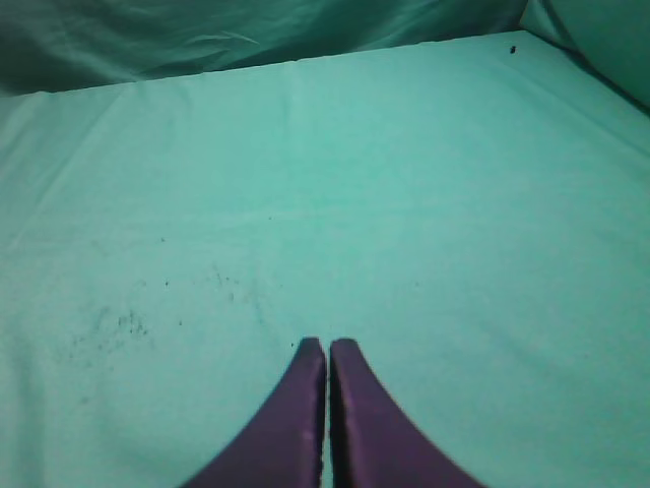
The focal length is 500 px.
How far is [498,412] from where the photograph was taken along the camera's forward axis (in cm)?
24.8

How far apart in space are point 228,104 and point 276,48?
0.459 ft

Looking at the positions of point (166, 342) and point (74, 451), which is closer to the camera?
point (74, 451)

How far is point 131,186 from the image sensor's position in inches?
18.45

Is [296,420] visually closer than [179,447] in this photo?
Yes

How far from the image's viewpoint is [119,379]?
11.58 inches

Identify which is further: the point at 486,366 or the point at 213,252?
the point at 213,252

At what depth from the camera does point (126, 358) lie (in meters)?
0.306

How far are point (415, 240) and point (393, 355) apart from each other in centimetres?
9.9

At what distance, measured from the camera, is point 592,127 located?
0.433m

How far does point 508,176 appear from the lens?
397 mm

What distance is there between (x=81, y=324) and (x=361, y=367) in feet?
0.970

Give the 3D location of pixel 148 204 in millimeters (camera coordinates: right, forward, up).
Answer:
(-157, 441, 18)

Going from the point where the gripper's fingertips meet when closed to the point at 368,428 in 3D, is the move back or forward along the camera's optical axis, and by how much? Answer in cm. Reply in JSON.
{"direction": "back", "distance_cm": 4.6}

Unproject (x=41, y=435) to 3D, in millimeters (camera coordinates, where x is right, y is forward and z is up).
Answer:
(-154, 271, -113)

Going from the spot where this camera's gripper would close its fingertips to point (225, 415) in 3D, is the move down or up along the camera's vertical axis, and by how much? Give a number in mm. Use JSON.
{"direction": "down", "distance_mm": 75}

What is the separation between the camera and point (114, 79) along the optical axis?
0.729 meters

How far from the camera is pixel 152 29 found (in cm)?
68.5

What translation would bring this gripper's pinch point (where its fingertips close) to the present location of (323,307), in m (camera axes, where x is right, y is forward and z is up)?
(-0.001, 0.196, -0.027)

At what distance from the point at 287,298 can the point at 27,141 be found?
1.420 ft

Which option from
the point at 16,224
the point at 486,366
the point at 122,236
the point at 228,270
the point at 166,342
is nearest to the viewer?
the point at 486,366

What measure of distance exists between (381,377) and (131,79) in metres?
0.629

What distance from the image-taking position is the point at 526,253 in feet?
1.079

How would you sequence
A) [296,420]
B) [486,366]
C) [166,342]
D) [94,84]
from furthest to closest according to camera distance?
[94,84] > [166,342] > [486,366] > [296,420]

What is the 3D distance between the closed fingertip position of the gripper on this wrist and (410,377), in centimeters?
16.5

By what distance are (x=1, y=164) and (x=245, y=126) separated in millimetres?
268

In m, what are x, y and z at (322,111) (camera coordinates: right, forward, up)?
(-0.005, 0.537, 0.123)
